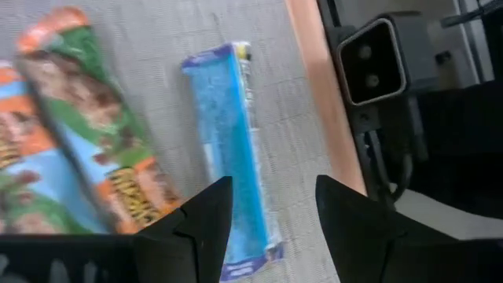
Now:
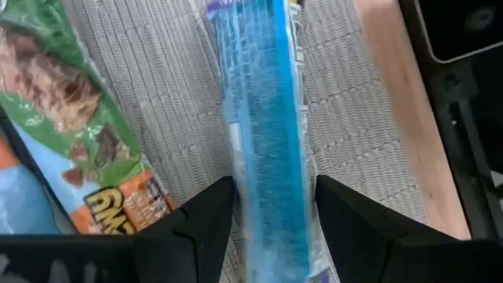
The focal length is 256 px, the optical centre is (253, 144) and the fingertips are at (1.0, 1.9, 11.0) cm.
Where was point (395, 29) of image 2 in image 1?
[329, 78]
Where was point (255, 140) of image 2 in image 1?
[221, 154]
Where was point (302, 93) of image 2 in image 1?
[253, 120]
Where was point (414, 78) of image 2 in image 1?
[340, 113]
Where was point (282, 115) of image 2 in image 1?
[239, 137]
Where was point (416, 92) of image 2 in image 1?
[342, 123]
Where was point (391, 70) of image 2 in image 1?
[324, 106]
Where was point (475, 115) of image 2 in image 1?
[381, 142]
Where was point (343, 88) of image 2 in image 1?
[286, 116]
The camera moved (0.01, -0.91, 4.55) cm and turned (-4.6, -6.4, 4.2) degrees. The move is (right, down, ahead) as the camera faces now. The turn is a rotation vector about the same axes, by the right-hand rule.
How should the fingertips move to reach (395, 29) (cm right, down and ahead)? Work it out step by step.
In image 1: (329, 78)
Lens distortion: small
With the camera's turn undone = (329, 78) rotated by (4.6, 6.4, -4.2) degrees = (358, 45)
Shift in x = 358 - 395 = -37 px
Pixels from centre = 358 - 253 = 105 px
Depth = (focal length * move right - pixels from centre * move ahead) / shift = (256 * 0.01 - 105 * 4.55) / (-37) = (2.56 - 477.75) / (-37) = -475.19 / (-37) = 12.8 cm
Right of the camera = (x - centre x) * depth / focal length = (395 - 253) * 12.8 / 256 = 7.1 cm
Down from the camera = (y - centre y) * depth / focal length = (29 - 144) * 12.8 / 256 = -5.8 cm
Offset = (right, down, depth) - fingertips = (7.1, -5.8, 12.8) - (1.0, 1.9, 11.0) = (6.1, -7.7, 1.8) cm
Between the fingers? no
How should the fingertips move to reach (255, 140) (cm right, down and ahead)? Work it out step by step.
In image 1: (221, 154)
Lens distortion: small
With the camera's turn undone = (221, 154) rotated by (4.6, 6.4, -4.2) degrees = (250, 135)
Shift in x = 250 - 255 = -5 px, too small to triangulate
Estimated depth ~ 9.3 cm
Right of the camera = (x - centre x) * depth / focal length = (255 - 253) * 9.3 / 256 = 0.1 cm
Down from the camera = (y - centre y) * depth / focal length = (140 - 144) * 9.3 / 256 = -0.1 cm
Offset = (right, down, depth) - fingertips = (0.1, -0.1, 9.3) - (1.0, 1.9, 11.0) = (-0.9, -2.0, -1.7) cm
Between the fingers? no
